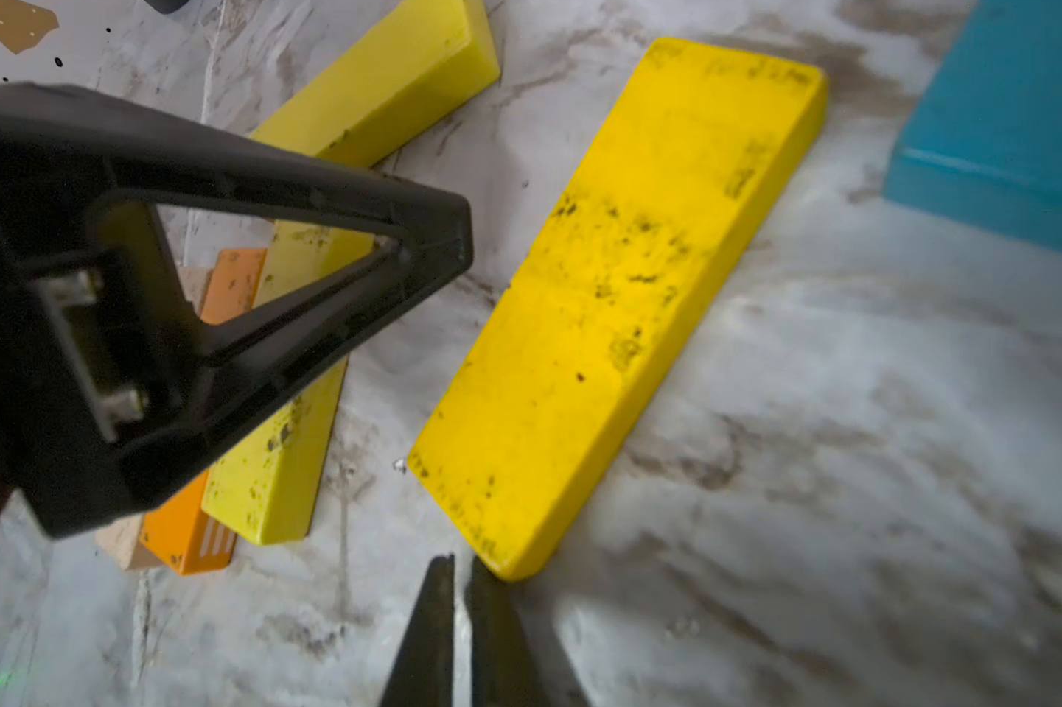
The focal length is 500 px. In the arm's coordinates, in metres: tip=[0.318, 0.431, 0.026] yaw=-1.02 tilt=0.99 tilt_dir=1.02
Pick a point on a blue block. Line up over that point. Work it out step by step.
Blue block: at (1037, 150)
Going straight down, the gripper lands at: (481, 580)
Offset right in the image ≈ 0.089 m
Offset up in the image ≈ 0.049 m
Image right, in the arm's axes = (cos(yaw), sin(yaw)) = (cos(-1.02), sin(-1.02)) = (0.523, -0.852)
Image up, in the arm's axes = (-sin(yaw), cos(yaw)) = (0.852, 0.523)
Move = offset right × image right + offset up × image up = 0.089 × (0.523, -0.852) + 0.049 × (0.852, 0.523) = (0.088, -0.050) m
Goal = tip + move = (0.318, 0.431) + (0.088, -0.050) = (0.406, 0.381) m
Length of the move = √(0.088² + (-0.050)²) = 0.101 m
Lined up to begin with (within 0.02 m)? 0.101 ≥ 0.02, so no
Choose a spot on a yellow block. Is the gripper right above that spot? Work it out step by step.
Yellow block: at (713, 126)
Going straight down, the gripper lands at: (481, 580)
Offset right in the image ≈ 0.056 m
Offset up in the image ≈ 0.066 m
Image right, in the arm's axes = (cos(yaw), sin(yaw)) = (cos(-1.02), sin(-1.02)) = (0.523, -0.852)
Image up, in the arm's axes = (-sin(yaw), cos(yaw)) = (0.852, 0.523)
Move = offset right × image right + offset up × image up = 0.056 × (0.523, -0.852) + 0.066 × (0.852, 0.523) = (0.086, -0.013) m
Goal = tip + move = (0.318, 0.431) + (0.086, -0.013) = (0.404, 0.418) m
Length of the move = √(0.086² + (-0.013)²) = 0.087 m
Lined up (within 0.02 m)? 0.087 ≥ 0.02, so no
